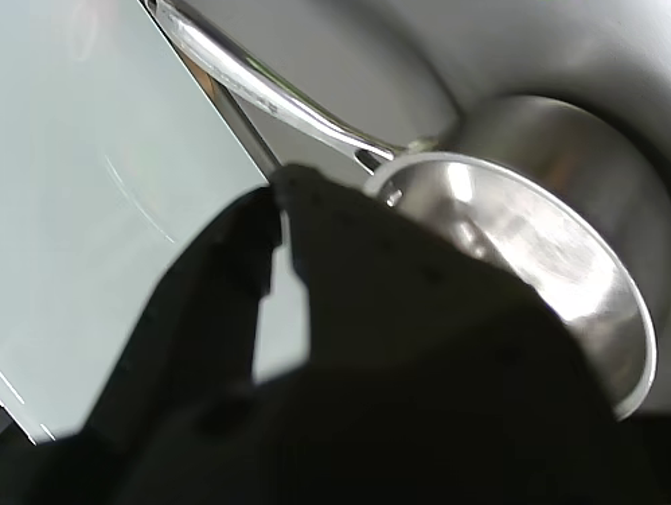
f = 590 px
Question: Figure out whether pixel <655, 4> or pixel <616, 100> is nearer the camera.
Answer: pixel <655, 4>

Question: What's the straight distance from pixel <7, 146> over to pixel <179, 69> in cm? No need to be exact. Number only.
Answer: 21

Question: How far does pixel <129, 16> lie from the point of view of this shot in cm? No need to be exact. Number only.
Answer: 57

Question: I want to know how far pixel <7, 146> is from the camera. Use cm. No need to be exact. Number only.
Answer: 51

Question: Please tell me the depth of pixel <179, 69> as seen from the camera. Use cm. No need to be exact. Number only.
Answer: 61

Question: What distance separates pixel <125, 127> from the camera in cm? No need to be exact. Number only.
Answer: 58

